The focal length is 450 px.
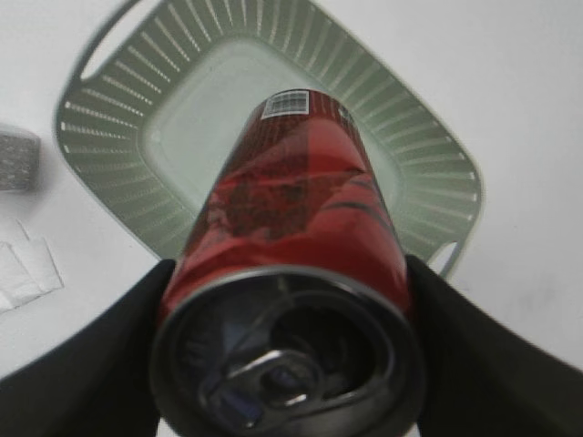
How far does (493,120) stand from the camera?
1.026 feet

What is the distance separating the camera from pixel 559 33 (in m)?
0.31

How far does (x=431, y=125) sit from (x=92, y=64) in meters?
0.22

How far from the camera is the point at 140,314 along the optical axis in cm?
9.0

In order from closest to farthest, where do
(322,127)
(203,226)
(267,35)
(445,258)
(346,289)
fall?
(346,289) < (203,226) < (322,127) < (445,258) < (267,35)

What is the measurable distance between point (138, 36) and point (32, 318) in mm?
209

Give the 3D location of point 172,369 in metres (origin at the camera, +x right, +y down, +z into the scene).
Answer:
(-0.023, 0.031, 0.084)

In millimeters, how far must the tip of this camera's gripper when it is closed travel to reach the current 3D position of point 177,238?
158

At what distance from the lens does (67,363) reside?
0.242 feet

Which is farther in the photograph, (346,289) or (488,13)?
(488,13)

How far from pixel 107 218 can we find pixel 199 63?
0.12 metres

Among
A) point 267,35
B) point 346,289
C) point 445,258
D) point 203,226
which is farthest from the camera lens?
point 267,35

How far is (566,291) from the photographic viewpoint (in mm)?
321

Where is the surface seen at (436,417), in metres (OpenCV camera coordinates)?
(0.029, 0.043, 0.090)

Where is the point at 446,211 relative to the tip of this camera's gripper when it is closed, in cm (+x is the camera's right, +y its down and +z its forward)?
(8.9, -2.0, 13.6)

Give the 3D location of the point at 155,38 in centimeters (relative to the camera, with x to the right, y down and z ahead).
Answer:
(-8.0, -9.5, 26.2)

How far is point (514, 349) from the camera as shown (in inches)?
3.01

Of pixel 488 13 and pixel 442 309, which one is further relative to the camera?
pixel 488 13

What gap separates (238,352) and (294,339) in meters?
0.01

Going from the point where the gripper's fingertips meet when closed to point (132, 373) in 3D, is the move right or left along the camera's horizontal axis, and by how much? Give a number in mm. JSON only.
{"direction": "left", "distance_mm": 29}

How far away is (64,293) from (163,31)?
0.19 metres

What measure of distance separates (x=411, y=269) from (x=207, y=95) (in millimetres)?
232

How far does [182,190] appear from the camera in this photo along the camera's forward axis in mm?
310

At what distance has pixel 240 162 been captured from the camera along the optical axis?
12.4 centimetres

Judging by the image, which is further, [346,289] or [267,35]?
[267,35]

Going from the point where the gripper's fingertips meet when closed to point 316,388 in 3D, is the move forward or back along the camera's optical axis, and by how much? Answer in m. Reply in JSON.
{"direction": "back", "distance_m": 0.037}

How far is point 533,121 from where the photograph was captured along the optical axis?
0.31m
